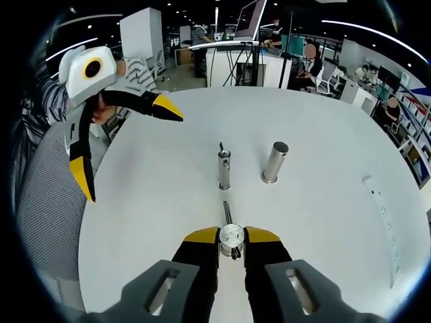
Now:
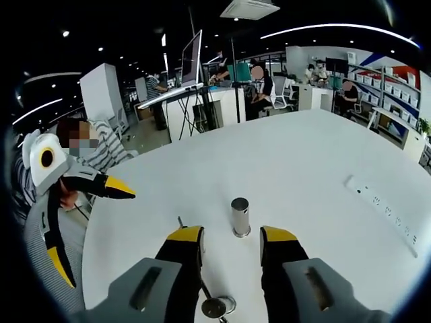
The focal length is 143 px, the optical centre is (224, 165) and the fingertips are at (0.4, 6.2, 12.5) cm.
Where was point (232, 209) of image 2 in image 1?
[272, 150]
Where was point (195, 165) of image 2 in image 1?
[238, 110]
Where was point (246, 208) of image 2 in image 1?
[285, 152]
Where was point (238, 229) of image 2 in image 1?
[267, 174]
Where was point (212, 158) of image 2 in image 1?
[255, 109]
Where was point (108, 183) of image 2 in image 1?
[157, 101]
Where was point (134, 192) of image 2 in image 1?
[182, 115]
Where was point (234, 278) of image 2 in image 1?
[252, 219]
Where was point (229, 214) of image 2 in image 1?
[261, 160]
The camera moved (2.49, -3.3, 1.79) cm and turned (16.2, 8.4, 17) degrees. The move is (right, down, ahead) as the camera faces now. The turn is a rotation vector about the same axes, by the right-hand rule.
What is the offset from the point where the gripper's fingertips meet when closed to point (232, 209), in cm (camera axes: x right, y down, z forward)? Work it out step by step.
Match in image 1: (272, 150)
Lens distortion: too large to triangulate
Depth by eye: about 15.3 cm
Right of the camera: about 0.9 cm
Down from the camera: about 4.9 cm
From the fingertips = (right, down, depth) - fingertips = (0.9, 4.9, 15.3) - (0.4, 6.2, 12.5) = (0.5, -1.3, 2.8) cm
Between the fingers? no
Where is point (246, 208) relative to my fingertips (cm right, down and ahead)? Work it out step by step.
Match in image 1: (285, 152)
Lens distortion: too large to triangulate
Depth by eye: about 14.7 cm
Right of the camera: about 2.3 cm
Down from the camera: about 4.6 cm
From the fingertips = (right, down, depth) - fingertips = (2.3, 4.6, 14.7) - (0.4, 6.2, 12.5) = (1.9, -1.6, 2.2) cm
Between the fingers? no
